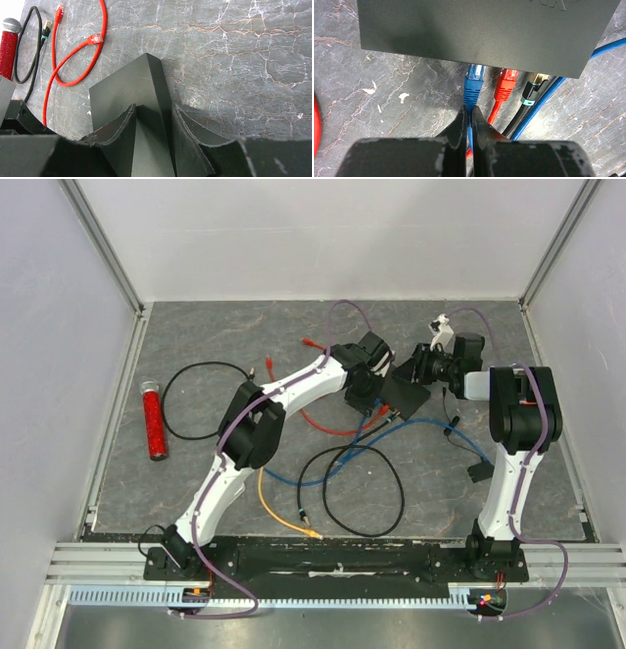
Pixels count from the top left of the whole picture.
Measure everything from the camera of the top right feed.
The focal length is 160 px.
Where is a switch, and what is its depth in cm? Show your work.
Location: (479, 33)
Edges: (360, 39), (599, 39)
Size in pixels = 599 - 360 = 239 px
Physical size ~ 15.5 cm
Distance = focal length * physical size / size in pixels = 160 * 15.5 / 239 = 10.4 cm
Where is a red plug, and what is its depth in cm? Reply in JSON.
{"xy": [506, 85], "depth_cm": 13.2}
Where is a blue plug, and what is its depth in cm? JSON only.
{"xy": [474, 83], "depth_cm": 12.4}
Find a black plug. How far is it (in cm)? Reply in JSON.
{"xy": [533, 90], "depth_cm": 14.5}
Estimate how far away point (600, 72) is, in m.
0.170
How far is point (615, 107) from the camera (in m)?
0.204
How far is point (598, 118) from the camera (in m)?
0.207
